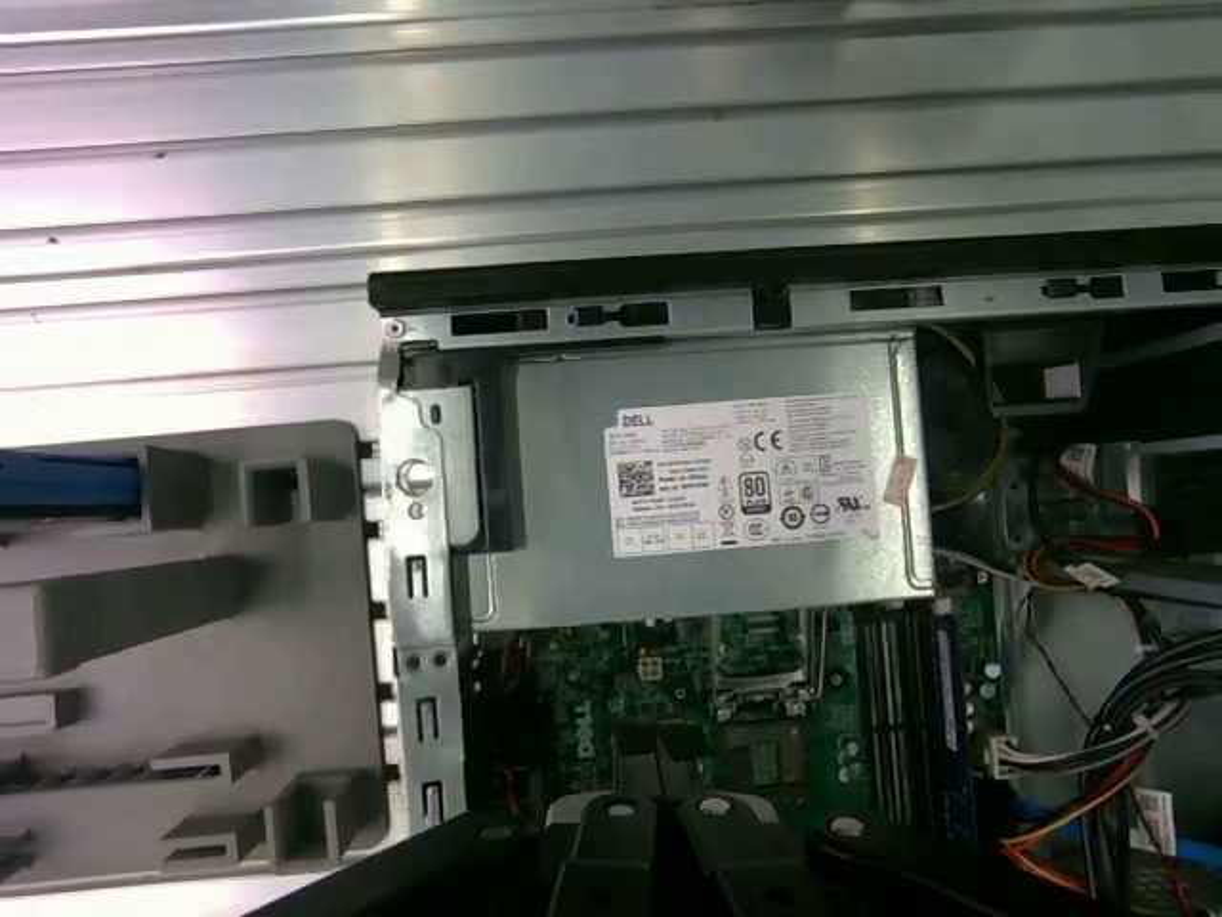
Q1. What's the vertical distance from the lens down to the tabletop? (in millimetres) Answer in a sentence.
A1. The camera is at 377 millimetres.

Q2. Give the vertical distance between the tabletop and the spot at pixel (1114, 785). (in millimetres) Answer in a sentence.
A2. It's 66 millimetres up.

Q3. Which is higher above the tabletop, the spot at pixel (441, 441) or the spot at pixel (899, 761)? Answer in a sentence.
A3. The spot at pixel (441, 441) is higher.

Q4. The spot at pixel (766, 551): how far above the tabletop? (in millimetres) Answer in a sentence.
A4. Its height is 158 millimetres.

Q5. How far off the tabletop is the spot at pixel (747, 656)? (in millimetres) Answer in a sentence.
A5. It's 19 millimetres up.

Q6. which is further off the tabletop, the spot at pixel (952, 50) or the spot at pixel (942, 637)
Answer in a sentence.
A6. It's the spot at pixel (942, 637).

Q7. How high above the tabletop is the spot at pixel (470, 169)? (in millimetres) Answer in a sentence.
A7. Its height is 0 millimetres.

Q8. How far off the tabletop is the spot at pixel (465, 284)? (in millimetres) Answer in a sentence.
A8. It's 173 millimetres up.

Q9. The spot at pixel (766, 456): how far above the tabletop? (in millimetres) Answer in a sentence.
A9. Its height is 159 millimetres.

